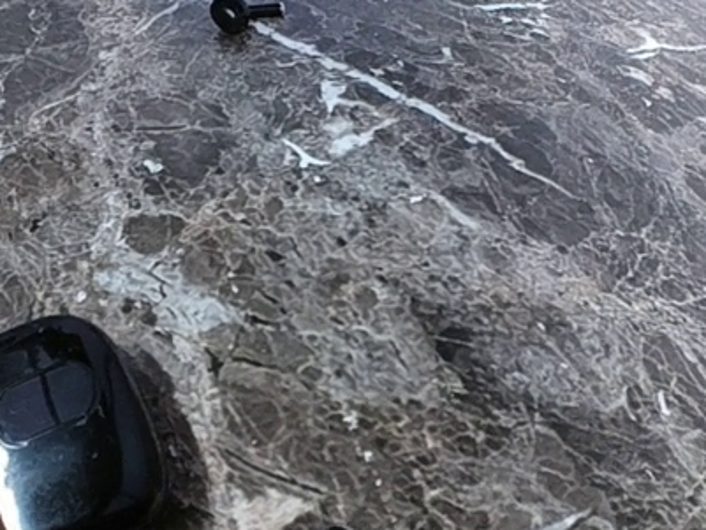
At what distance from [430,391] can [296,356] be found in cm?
3.0

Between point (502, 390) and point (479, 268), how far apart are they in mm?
35

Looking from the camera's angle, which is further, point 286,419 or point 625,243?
point 625,243

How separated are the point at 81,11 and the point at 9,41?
0.038 meters

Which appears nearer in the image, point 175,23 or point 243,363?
point 243,363

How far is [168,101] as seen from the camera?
0.652 ft

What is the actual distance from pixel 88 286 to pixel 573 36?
22.2 cm

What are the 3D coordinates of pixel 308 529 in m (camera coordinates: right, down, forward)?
(-0.008, 0.049, 0.106)

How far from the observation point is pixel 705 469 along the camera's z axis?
4.49 inches

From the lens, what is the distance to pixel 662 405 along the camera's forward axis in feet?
0.410

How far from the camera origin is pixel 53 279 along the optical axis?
14.4 centimetres

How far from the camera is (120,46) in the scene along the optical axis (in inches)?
9.02

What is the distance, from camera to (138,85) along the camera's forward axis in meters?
0.207

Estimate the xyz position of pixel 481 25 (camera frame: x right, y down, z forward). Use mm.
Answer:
(56, -104, 245)

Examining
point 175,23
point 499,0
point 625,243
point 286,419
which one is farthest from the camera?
point 499,0

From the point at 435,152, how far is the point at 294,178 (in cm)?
4.4

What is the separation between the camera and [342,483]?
112mm

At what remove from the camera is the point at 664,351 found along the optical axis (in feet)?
0.443

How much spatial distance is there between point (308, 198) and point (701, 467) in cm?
12.1

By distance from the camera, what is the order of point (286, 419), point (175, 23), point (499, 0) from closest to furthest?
point (286, 419), point (175, 23), point (499, 0)

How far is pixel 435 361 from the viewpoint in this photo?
13.1 centimetres

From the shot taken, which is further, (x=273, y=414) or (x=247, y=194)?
(x=247, y=194)

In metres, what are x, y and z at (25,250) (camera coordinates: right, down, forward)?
(-0.091, -0.005, 0.151)
